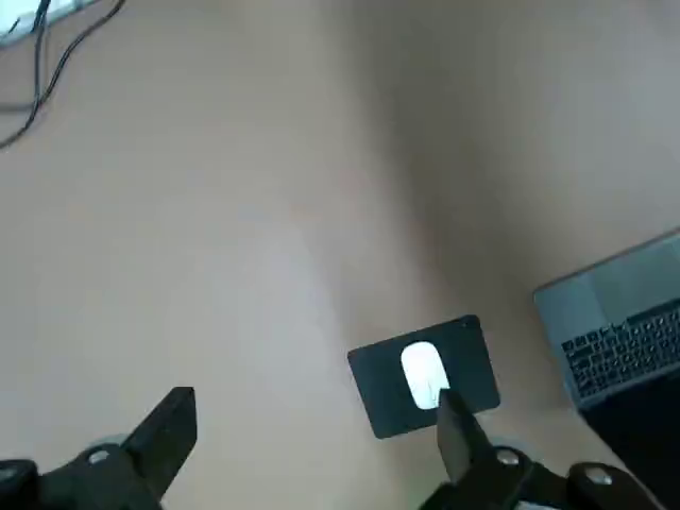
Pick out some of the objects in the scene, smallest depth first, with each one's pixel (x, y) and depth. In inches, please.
gray laptop: [612, 326]; 24.2 in
white computer mouse: [422, 364]; 24.6 in
black mouse pad: [391, 408]; 25.8 in

